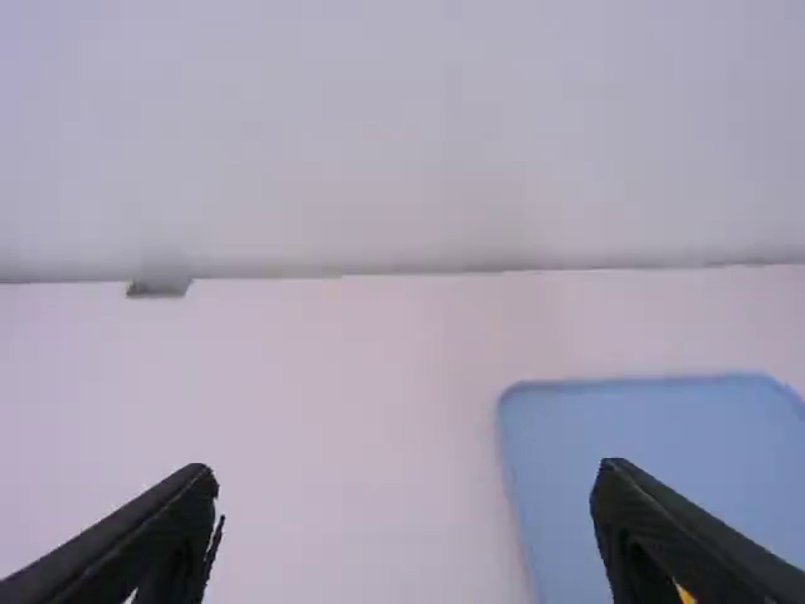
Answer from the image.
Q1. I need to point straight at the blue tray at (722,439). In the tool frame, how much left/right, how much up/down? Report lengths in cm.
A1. right: 26.4 cm and down: 20.5 cm

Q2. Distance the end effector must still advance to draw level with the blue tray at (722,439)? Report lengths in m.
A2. 0.250 m

